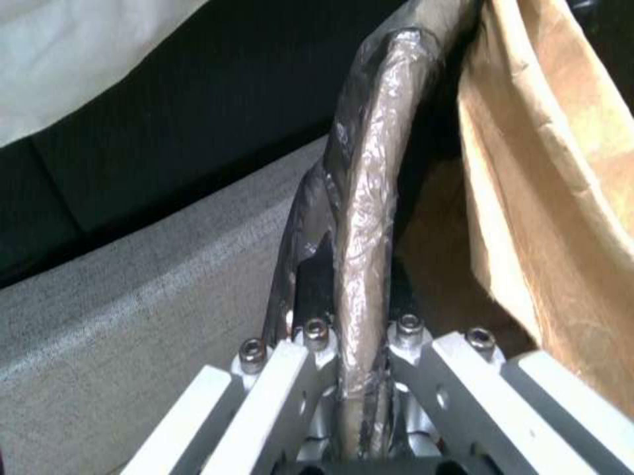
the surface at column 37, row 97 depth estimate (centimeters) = 13.0
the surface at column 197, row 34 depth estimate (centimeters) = 18.1
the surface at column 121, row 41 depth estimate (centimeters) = 13.7
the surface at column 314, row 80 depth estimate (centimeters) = 25.5
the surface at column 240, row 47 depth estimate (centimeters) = 20.0
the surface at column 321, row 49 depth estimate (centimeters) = 24.1
